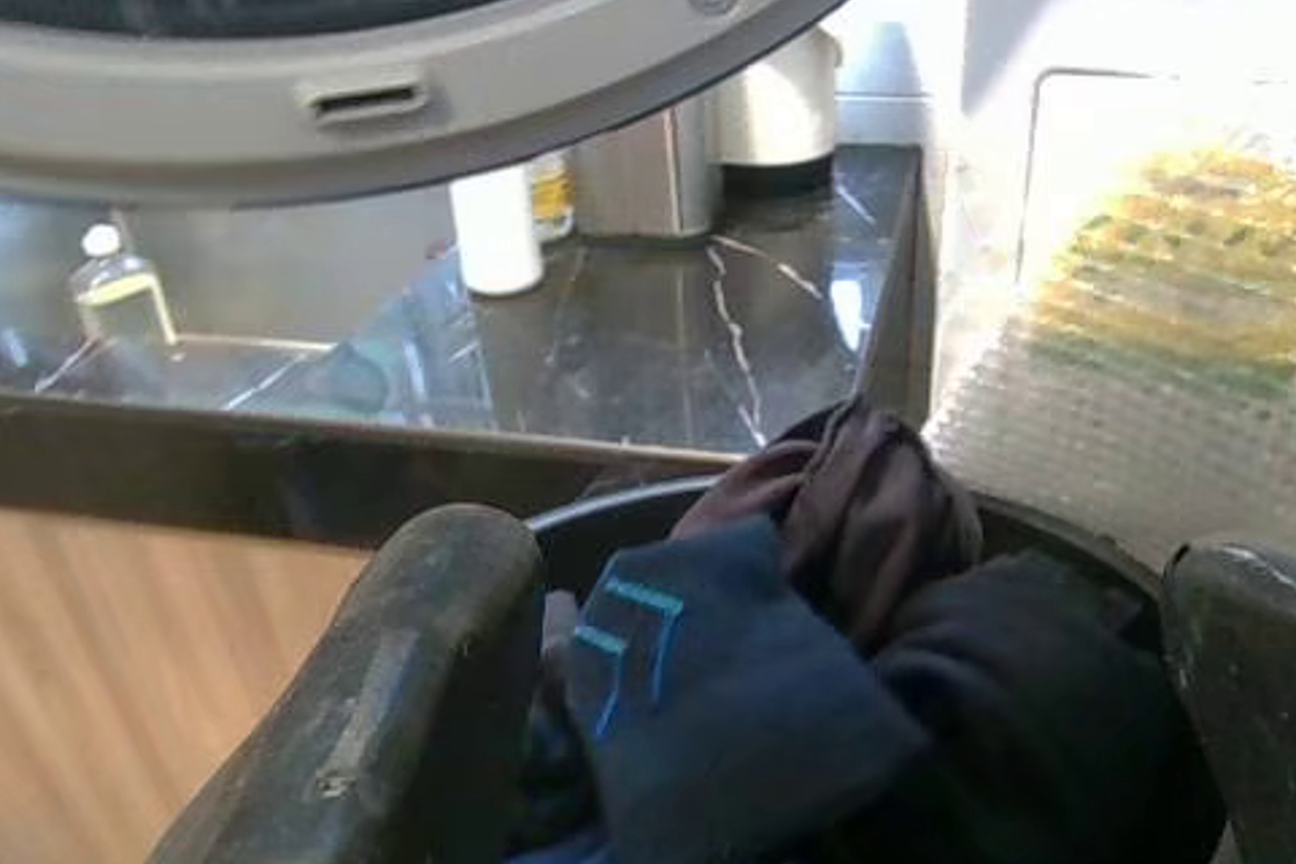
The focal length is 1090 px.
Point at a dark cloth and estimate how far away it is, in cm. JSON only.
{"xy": [876, 522], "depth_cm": 34.0}
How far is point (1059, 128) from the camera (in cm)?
31.4
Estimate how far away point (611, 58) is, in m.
0.20
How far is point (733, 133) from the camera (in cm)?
80.4
